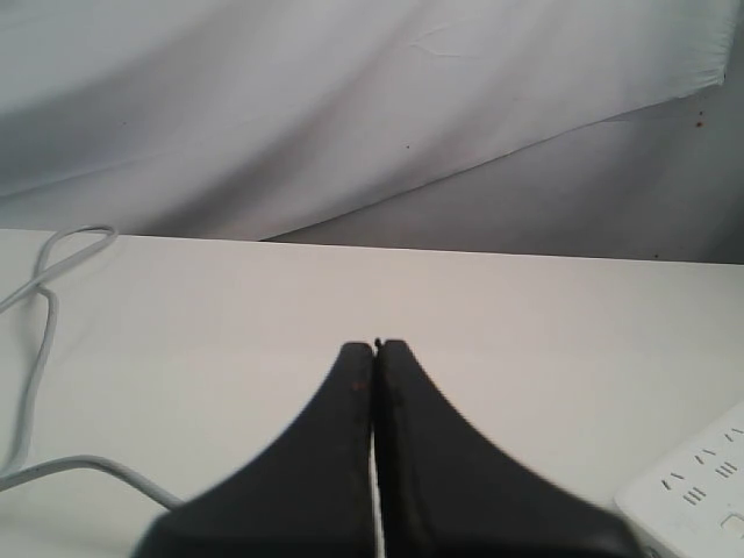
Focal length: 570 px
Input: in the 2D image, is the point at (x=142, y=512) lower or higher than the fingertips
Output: Lower.
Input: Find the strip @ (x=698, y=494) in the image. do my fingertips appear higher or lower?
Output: Higher.
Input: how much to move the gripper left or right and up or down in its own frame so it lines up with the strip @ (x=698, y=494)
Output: Right: 20.0 centimetres and down: 19.2 centimetres.
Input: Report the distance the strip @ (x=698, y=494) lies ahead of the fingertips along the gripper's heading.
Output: About 18.0 centimetres.
